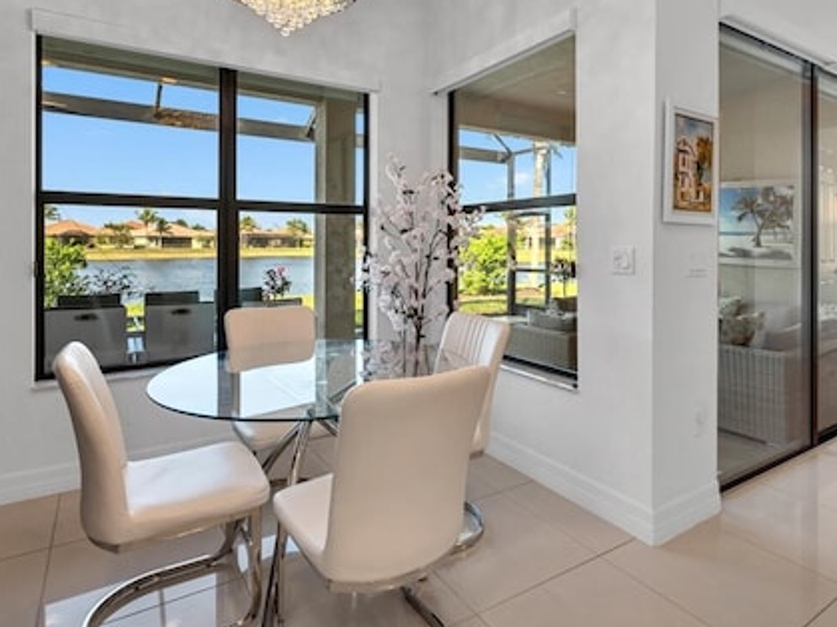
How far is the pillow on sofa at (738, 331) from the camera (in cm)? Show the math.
Opposite edges: (718, 327), (763, 327)
Physical size ≈ 25.2 cm
Apparent size = 763 − 718 = 45 px
Focal length ≈ 530 px
Distance = focal length × physical size ÷ apparent size = 530 × 25.2 ÷ 45 = 296.8 cm
